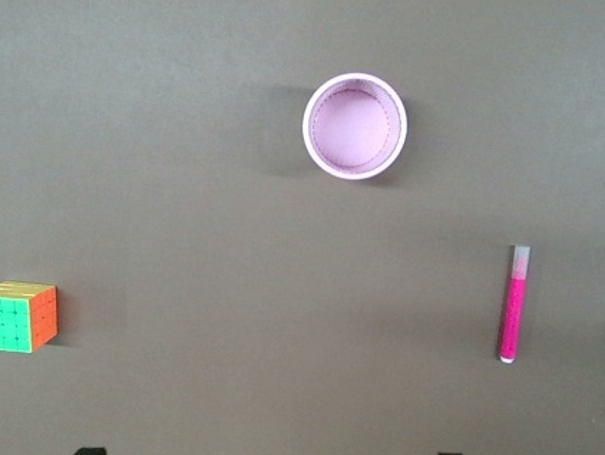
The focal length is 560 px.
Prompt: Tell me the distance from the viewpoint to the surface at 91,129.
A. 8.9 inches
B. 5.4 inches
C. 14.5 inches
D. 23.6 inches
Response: D

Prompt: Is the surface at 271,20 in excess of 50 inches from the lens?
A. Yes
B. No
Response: B

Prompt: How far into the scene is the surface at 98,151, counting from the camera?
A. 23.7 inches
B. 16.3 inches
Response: A

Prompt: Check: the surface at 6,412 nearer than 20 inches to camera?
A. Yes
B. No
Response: B

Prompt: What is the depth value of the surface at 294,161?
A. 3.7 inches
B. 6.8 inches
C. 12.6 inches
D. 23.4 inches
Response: D

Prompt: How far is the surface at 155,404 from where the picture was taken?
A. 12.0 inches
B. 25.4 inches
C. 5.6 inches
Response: B

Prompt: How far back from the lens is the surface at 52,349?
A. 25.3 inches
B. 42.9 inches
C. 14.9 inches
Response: A

